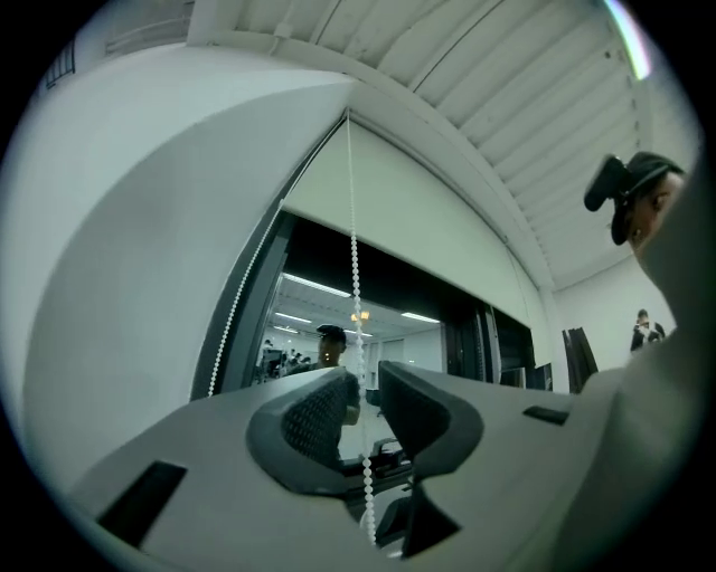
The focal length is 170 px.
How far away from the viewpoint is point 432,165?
83.1 centimetres

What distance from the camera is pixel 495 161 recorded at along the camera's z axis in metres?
0.927

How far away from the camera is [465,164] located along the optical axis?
2.779 feet

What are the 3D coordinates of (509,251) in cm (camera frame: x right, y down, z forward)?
(138.2, -28.1, 124.6)

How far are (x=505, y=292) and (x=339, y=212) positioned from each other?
37.99 inches

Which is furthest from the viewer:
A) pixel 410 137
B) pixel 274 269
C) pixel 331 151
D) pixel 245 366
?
pixel 410 137

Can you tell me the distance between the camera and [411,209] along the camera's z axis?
54.1cm

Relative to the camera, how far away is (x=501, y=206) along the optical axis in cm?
104.5

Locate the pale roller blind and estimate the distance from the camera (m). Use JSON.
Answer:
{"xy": [414, 212], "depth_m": 0.544}

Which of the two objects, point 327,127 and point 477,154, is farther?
point 477,154

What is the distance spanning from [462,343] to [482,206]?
1009 mm

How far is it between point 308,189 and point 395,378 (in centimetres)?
39.9

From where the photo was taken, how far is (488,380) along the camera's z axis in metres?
0.533

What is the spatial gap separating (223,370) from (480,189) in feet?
4.992

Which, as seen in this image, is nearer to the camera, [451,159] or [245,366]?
[245,366]

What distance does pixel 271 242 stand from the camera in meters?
0.330

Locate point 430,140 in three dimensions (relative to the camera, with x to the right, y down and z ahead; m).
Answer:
(0.398, -0.808, 0.747)

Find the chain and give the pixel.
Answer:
(354, 222)

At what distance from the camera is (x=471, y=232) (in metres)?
0.786
